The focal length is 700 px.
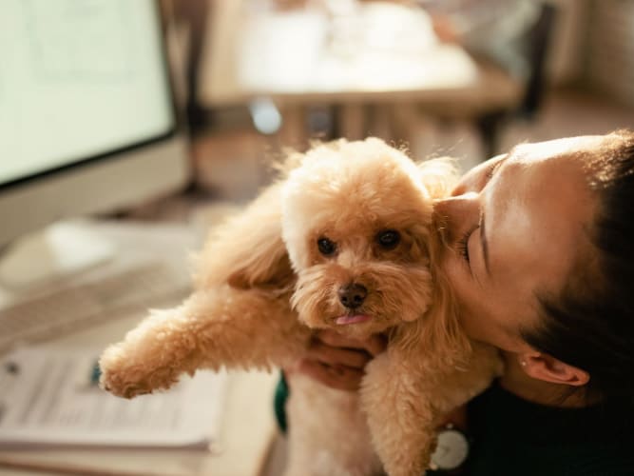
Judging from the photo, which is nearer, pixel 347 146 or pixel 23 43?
pixel 347 146

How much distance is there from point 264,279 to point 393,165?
21 cm

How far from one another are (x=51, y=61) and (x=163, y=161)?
11.7 inches

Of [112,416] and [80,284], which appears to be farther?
[80,284]

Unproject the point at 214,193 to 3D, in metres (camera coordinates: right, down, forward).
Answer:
(-0.51, -0.22, 3.47)

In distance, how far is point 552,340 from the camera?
2.19ft

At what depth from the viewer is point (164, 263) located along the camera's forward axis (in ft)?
4.52

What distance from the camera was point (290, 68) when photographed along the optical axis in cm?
264

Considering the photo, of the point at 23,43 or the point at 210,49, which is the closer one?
the point at 23,43

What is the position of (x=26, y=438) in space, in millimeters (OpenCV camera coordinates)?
(-406, 279, 965)

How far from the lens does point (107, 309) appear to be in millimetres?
1241

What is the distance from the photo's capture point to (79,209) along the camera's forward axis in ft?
4.32

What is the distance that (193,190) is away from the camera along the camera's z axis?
347cm

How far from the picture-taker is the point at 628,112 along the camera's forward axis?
4.46 metres

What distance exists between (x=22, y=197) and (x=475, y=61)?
8.72 ft

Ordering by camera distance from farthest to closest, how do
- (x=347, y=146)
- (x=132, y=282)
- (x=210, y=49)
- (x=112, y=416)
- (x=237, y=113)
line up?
(x=237, y=113)
(x=210, y=49)
(x=132, y=282)
(x=112, y=416)
(x=347, y=146)

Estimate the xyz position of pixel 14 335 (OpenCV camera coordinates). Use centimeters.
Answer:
(-51, 17, 117)

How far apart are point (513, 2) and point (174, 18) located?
76.1 inches

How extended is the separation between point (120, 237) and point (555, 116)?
357cm

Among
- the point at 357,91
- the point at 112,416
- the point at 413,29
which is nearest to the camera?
the point at 112,416

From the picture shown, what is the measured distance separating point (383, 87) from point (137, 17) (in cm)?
124

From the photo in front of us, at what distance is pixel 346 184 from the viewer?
2.45 ft

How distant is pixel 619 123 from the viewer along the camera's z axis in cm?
428
